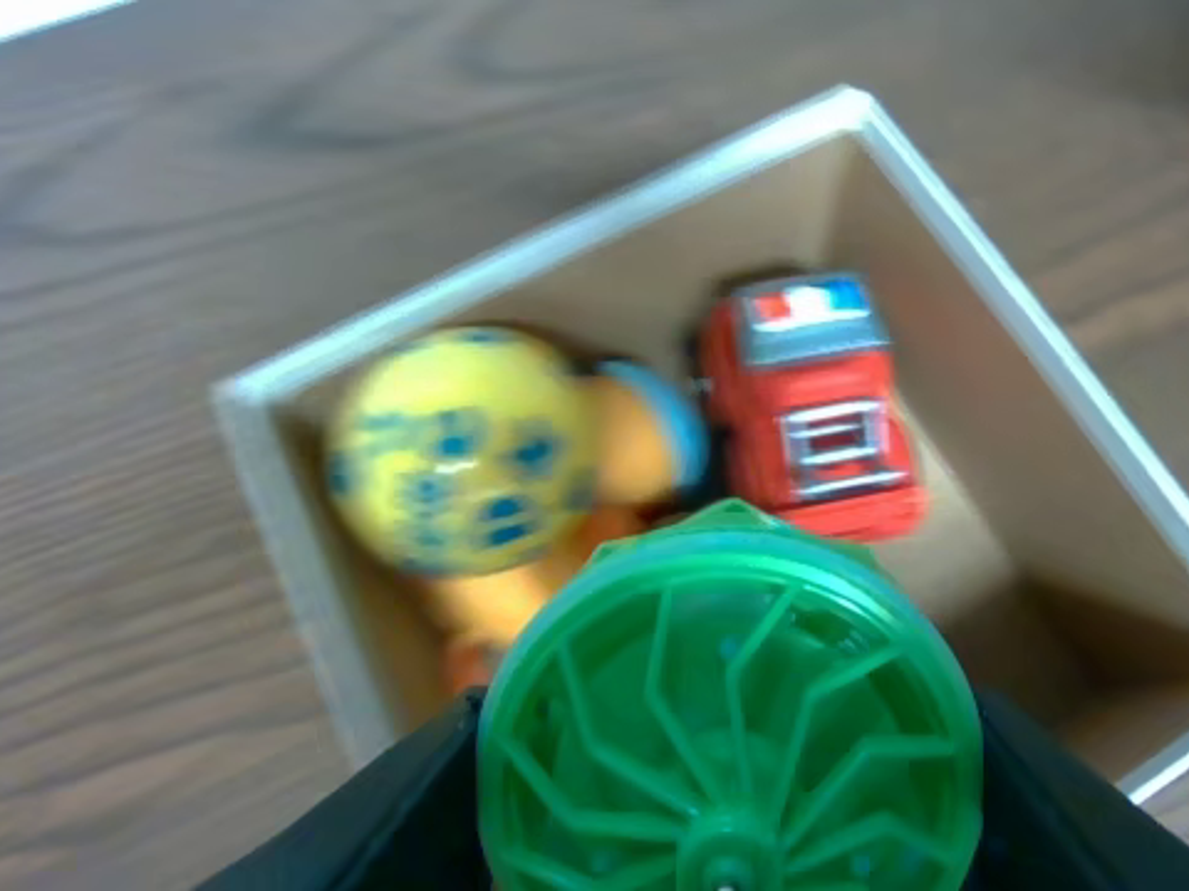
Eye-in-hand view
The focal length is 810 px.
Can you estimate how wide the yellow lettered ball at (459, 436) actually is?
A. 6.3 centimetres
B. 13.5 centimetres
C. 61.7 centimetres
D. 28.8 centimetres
A
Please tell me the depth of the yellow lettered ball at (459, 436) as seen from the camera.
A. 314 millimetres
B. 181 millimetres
B
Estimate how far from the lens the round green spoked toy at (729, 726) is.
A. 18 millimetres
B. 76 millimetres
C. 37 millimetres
B
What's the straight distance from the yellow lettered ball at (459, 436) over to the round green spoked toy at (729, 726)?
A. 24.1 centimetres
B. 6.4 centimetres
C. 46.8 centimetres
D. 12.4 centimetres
D
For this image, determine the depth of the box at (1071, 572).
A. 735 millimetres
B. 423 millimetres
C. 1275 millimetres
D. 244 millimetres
D
